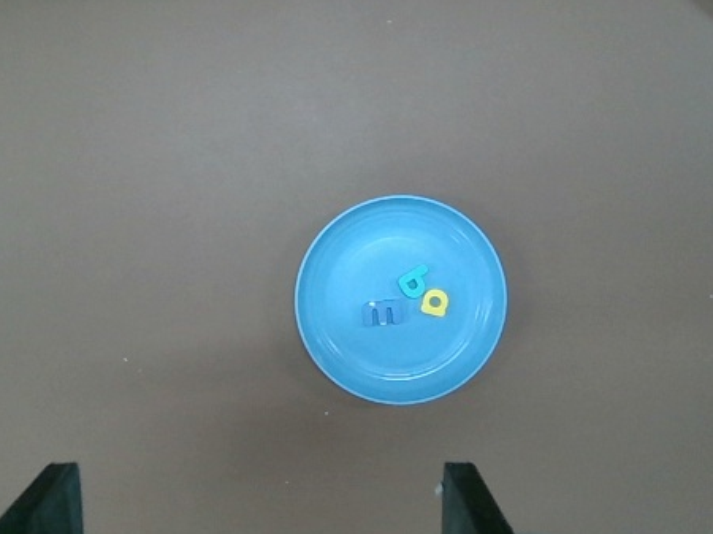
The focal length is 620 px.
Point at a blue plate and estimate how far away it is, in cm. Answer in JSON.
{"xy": [401, 281], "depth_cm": 58.6}
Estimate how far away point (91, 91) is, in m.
0.59
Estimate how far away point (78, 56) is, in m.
0.59
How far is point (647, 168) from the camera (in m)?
0.58
